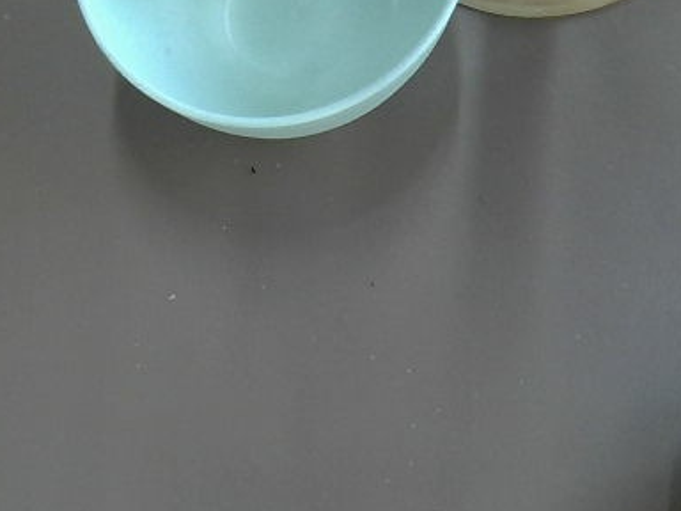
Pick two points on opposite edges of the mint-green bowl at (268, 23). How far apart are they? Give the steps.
Actual size: about 11.4 cm
Edges: (93, 36), (440, 36)
Size in pixels = 440 - 93 = 347 px
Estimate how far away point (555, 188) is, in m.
0.305
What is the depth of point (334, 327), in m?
0.311
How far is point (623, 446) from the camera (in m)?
0.295
